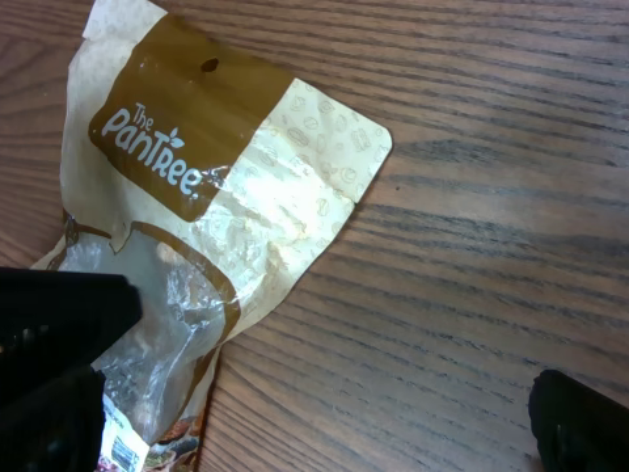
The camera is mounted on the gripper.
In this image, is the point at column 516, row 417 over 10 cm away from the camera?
yes
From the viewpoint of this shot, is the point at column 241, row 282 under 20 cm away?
yes
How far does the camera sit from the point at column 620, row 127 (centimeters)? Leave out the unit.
11.7
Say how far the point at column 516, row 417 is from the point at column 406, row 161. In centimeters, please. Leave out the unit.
9.4
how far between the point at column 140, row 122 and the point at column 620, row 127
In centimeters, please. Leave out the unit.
16.3
